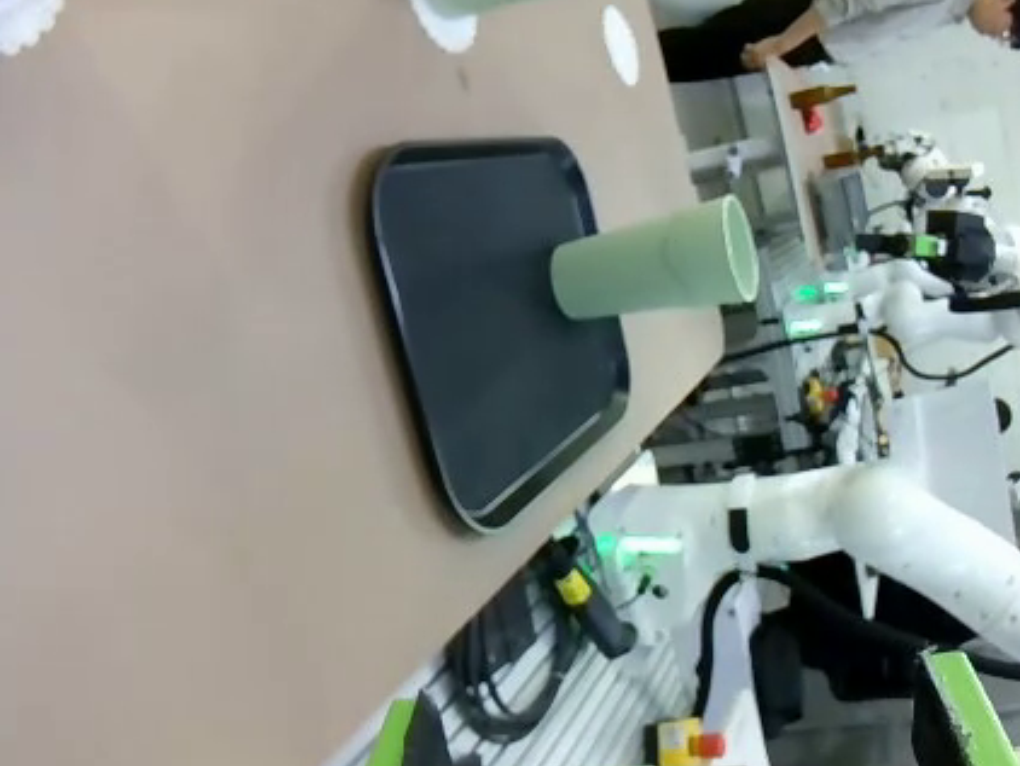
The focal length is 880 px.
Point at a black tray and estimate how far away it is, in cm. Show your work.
Pixel: (520, 387)
Edge pixels: (460, 143), (543, 486)
Apparent size = sqrt((543 - 460)^2 + (486 - 143)^2) = 353 px
Real size ≈ 26.0 cm
Distance from the camera = focal length * real size / apparent size = 880 * 26.0 / 353 = 64.8 cm
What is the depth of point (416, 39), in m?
0.59
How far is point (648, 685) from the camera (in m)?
1.16
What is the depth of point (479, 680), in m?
0.77
